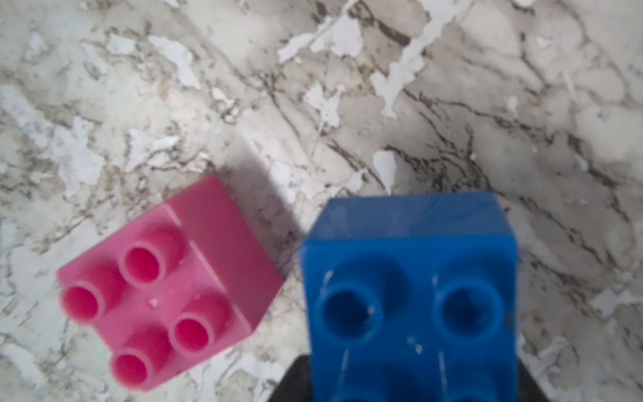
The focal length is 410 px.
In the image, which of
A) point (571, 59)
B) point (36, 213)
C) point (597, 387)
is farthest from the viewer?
point (36, 213)

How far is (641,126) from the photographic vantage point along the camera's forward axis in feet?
0.258

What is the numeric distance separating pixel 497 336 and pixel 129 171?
9.3cm

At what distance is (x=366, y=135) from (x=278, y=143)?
0.021 meters

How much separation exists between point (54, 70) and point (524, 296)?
12.4cm

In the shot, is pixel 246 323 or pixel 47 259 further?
pixel 47 259

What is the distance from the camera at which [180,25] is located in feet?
0.317

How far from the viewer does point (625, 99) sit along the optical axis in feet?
0.255

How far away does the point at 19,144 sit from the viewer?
116mm

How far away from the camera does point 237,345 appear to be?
0.397 ft

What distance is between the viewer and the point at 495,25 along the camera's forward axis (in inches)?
3.15

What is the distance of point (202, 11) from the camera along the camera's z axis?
94 mm

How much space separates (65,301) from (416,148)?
7.8cm

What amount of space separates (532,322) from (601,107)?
52mm

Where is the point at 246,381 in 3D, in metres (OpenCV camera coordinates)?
(-0.019, 0.045, 0.124)

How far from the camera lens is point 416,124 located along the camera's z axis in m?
0.091

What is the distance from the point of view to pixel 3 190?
12.2 cm

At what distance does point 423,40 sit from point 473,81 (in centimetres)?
1.4

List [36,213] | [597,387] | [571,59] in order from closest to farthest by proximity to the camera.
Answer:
[571,59], [597,387], [36,213]

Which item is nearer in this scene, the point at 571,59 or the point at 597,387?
the point at 571,59

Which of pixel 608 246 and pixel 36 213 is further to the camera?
pixel 36 213

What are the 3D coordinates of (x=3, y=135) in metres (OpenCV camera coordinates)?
(-0.077, -0.016, 0.116)

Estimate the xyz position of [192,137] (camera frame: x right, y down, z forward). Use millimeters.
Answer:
(-30, -15, 105)
